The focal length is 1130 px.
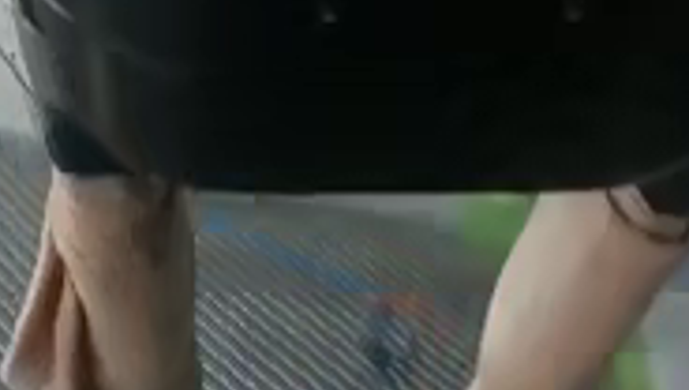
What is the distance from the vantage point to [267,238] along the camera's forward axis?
3.092 feet

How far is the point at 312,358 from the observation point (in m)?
0.81

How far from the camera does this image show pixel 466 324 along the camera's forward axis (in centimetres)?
90.4

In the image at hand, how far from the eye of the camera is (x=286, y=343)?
2.708 ft

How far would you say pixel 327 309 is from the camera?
874mm

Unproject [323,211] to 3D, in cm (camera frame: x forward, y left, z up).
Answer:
(100.3, 1.8, -1.5)

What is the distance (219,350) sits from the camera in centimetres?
79.7

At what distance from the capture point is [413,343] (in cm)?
86.6

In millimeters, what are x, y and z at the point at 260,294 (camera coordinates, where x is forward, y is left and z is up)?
(871, 65, -76)

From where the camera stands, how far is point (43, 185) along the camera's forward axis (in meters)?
0.93

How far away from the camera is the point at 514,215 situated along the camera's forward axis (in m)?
1.09
